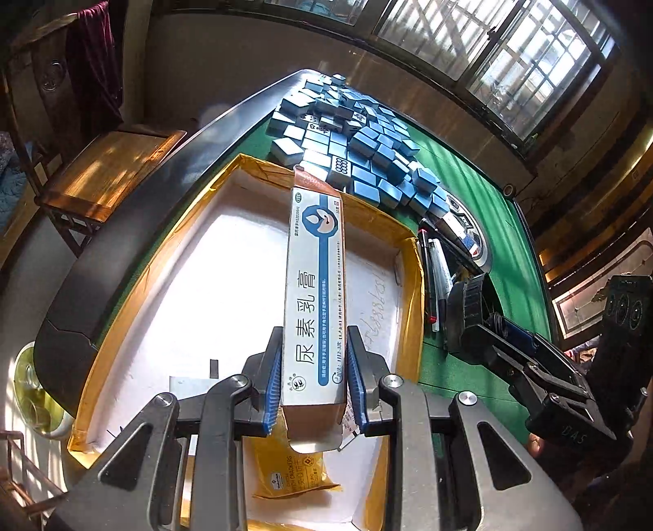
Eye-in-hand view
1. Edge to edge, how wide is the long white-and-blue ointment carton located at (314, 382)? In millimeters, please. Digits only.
26
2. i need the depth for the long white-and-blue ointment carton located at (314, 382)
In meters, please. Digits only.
0.093
